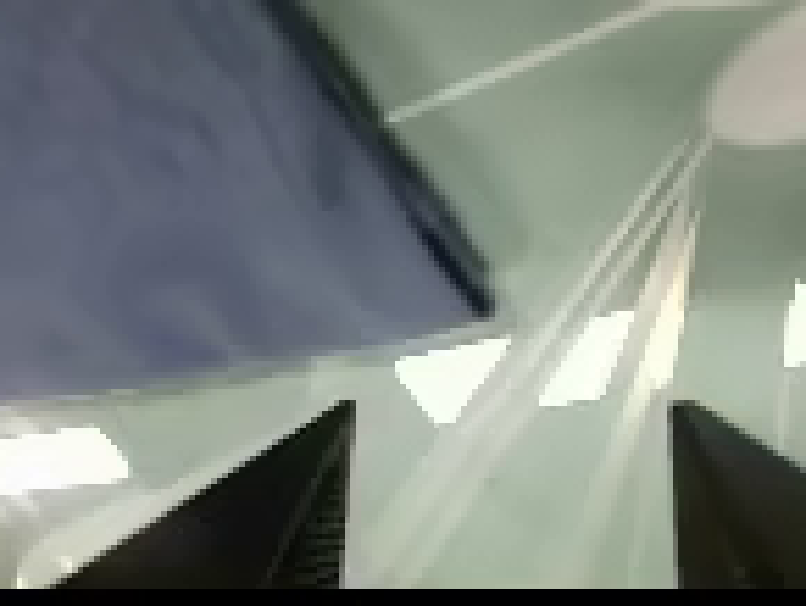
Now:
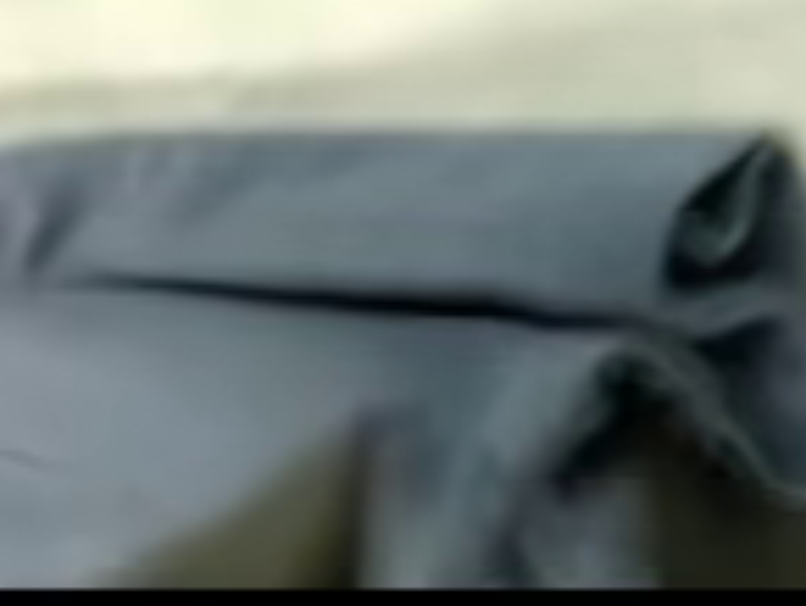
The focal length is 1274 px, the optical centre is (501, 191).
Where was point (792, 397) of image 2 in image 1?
out of view
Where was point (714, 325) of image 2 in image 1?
out of view
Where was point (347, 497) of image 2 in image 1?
on the gripper
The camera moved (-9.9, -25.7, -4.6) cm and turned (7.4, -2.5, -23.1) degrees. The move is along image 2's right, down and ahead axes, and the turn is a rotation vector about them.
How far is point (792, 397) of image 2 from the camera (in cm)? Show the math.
In image 1: out of view, so can't triangulate
Depth by eye ≈ 19.3 cm
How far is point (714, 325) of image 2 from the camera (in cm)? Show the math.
In image 1: out of view, so can't triangulate
Depth by eye ≈ 19.7 cm
